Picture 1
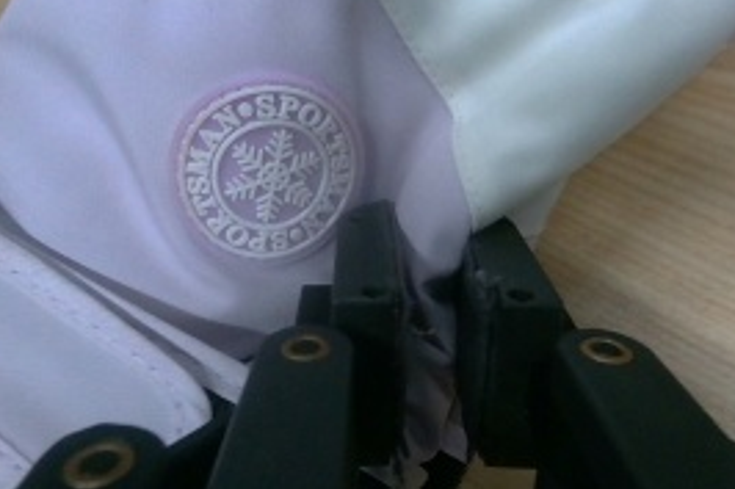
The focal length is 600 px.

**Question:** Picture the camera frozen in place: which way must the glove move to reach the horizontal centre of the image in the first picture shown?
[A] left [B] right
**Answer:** [B] right

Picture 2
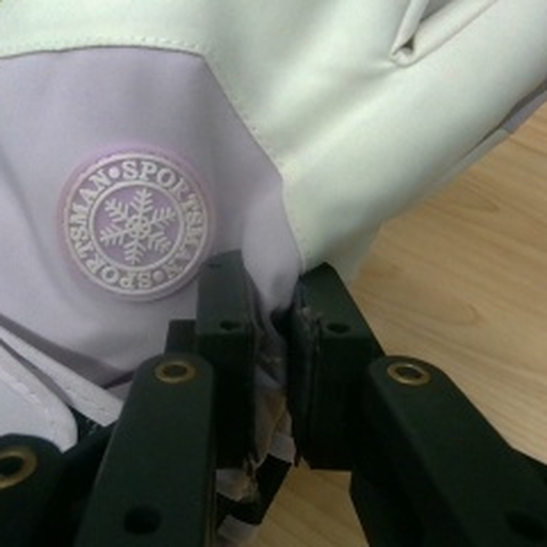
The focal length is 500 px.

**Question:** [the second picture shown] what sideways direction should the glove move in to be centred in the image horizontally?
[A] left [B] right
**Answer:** [B] right

